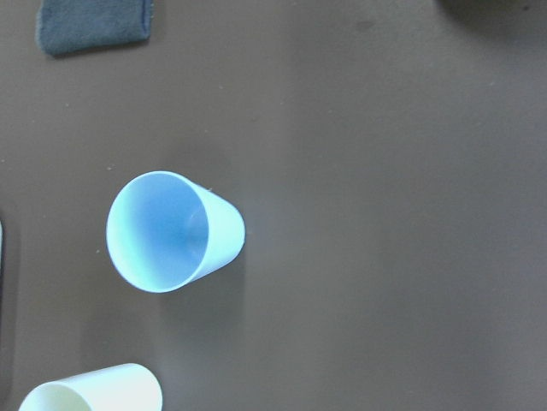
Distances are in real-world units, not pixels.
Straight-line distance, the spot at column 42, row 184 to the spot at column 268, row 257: 10 inches.
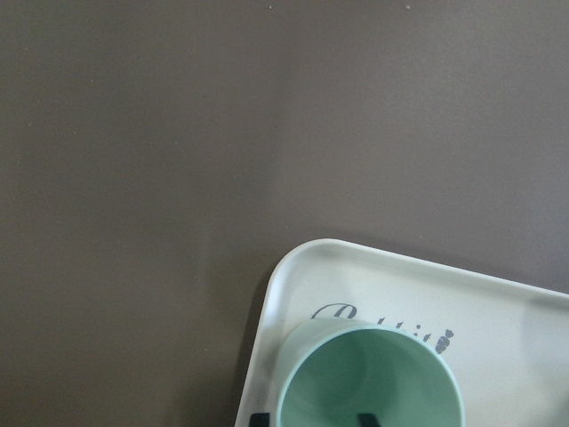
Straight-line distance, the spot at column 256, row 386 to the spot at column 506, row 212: 7 inches.
